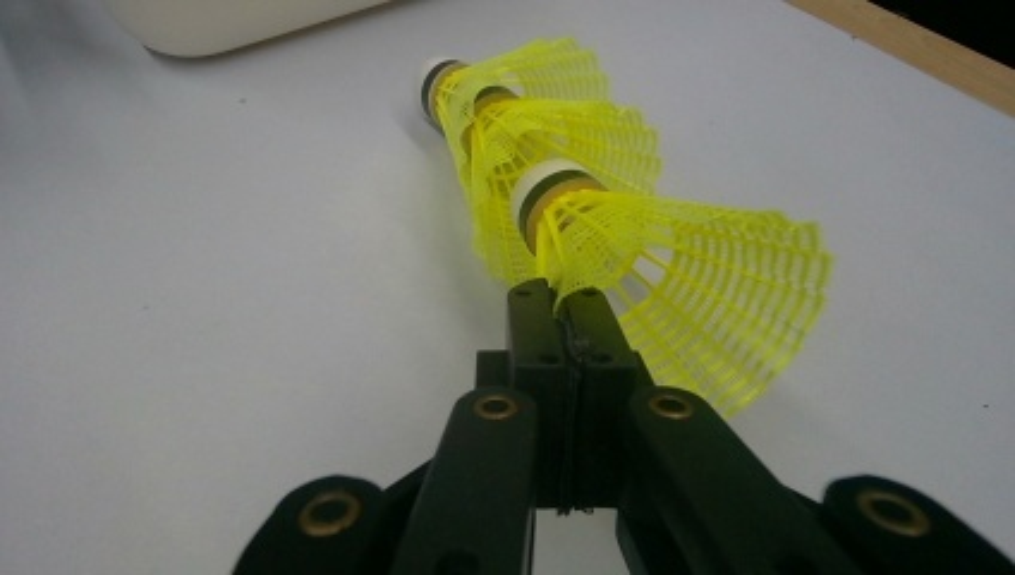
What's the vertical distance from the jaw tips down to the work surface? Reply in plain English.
To bring its tips level with the work surface, the hand must descend 5.0cm.
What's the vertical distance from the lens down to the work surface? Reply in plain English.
The camera is 14.6cm above the work surface.
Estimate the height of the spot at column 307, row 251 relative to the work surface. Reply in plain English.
Relative to the work surface, the height of the spot at column 307, row 251 is 0.0cm.
